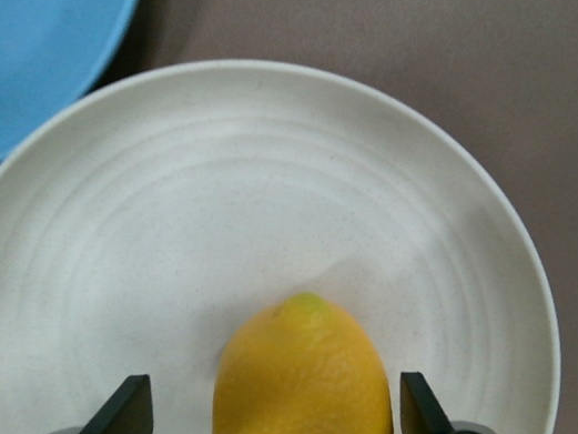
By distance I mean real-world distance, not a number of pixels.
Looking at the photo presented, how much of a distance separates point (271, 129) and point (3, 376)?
0.138m

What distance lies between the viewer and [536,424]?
150 millimetres

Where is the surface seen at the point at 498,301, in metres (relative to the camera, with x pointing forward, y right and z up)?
(0.151, 0.075, -0.030)

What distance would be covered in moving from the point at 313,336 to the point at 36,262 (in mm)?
108

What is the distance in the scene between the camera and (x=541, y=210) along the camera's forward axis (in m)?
0.165

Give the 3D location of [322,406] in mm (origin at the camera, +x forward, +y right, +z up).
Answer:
(123, 10, -55)

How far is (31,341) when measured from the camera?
16.7 cm

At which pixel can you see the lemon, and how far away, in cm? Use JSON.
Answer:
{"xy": [304, 400], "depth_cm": 12.3}

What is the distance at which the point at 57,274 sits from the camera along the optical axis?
0.164m

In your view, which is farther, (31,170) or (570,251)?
(570,251)

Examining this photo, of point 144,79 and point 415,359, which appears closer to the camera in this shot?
point 144,79

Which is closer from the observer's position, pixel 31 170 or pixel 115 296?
pixel 31 170

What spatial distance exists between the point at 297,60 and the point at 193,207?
0.067 metres

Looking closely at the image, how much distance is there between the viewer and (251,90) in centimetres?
14.2

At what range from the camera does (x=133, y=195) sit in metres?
0.159

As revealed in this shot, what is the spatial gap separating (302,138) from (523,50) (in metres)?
0.090

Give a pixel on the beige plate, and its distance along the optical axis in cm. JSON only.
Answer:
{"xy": [225, 189], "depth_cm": 16.1}

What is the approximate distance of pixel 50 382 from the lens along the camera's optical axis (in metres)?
0.171

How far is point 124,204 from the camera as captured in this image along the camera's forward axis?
0.527 feet
